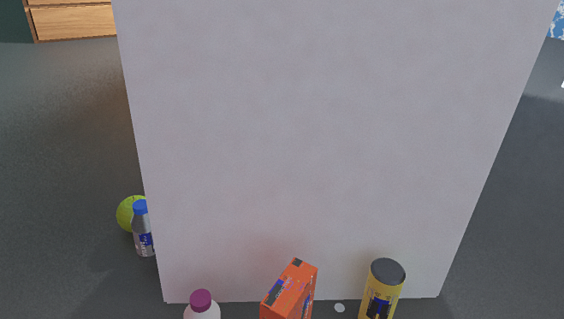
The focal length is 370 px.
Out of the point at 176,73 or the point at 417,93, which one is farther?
the point at 417,93

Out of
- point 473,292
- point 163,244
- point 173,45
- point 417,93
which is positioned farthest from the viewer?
point 473,292

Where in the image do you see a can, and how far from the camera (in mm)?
(381,295), 572 mm

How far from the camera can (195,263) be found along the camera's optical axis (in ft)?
1.996

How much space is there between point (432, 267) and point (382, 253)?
101mm

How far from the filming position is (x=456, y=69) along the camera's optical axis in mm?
452

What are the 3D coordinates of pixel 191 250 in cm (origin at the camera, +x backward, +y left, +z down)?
(-59.1, 14.3, 14.3)

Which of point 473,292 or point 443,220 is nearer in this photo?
point 443,220

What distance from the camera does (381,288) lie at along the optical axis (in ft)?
1.854

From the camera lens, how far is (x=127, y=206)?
759mm

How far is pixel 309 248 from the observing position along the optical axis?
1.987 ft

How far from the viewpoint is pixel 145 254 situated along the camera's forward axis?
0.719 metres

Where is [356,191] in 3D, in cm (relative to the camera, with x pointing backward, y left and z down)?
(-54.7, -10.9, 4.6)

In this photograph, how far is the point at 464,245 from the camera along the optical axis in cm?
81.3

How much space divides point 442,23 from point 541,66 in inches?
77.13

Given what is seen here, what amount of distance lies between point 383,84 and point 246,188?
0.235m

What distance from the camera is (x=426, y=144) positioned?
20.04 inches

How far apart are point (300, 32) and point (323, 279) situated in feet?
1.394
